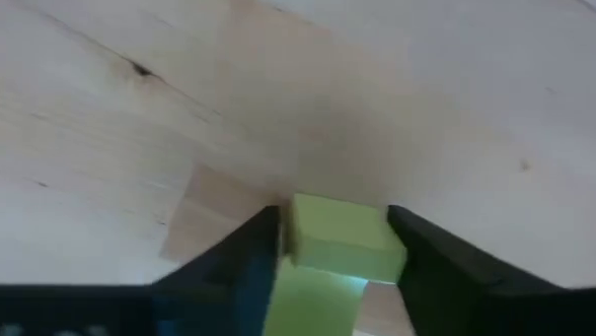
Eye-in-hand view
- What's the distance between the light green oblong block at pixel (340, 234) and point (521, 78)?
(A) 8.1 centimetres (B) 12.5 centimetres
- (A)
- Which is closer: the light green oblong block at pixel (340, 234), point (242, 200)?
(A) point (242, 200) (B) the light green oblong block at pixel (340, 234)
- (B)
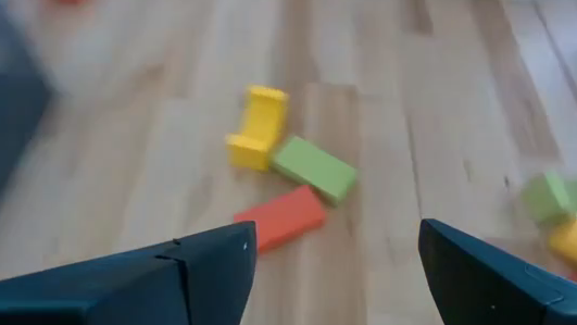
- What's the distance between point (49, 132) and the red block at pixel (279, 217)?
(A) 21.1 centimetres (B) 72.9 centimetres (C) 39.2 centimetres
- (A)
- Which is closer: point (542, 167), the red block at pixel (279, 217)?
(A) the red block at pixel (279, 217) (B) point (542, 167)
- (A)
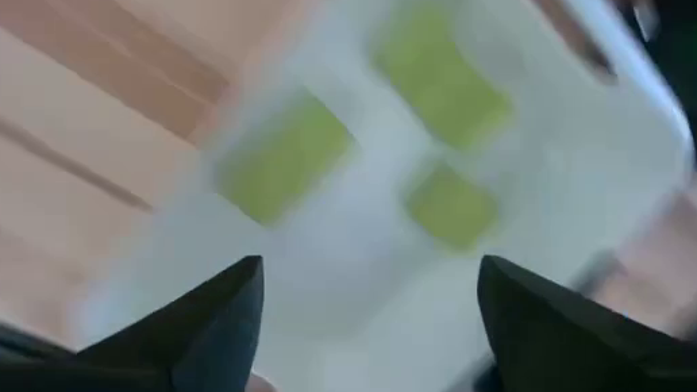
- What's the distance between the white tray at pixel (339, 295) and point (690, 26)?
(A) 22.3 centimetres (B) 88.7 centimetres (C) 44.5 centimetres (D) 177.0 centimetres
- (A)
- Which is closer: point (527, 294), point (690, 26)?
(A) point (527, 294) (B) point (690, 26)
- (A)
